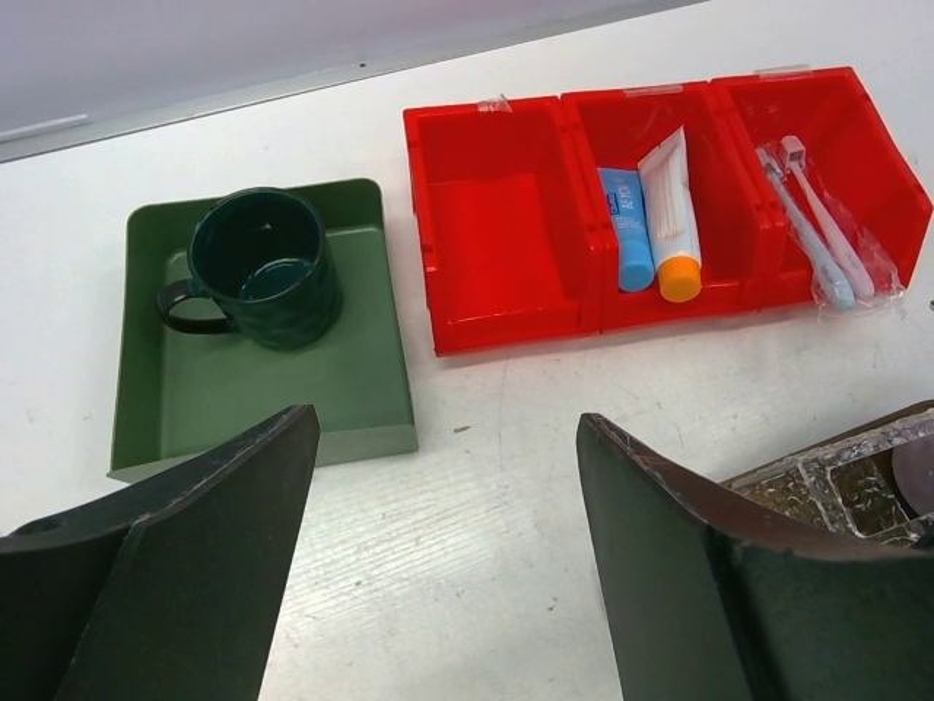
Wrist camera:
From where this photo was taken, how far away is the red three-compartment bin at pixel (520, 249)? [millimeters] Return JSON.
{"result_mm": 462}

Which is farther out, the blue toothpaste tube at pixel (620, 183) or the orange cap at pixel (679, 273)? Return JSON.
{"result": "blue toothpaste tube"}

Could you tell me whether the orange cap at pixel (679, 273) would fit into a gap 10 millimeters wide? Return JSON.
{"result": false}

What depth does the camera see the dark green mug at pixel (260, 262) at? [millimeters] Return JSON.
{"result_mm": 437}

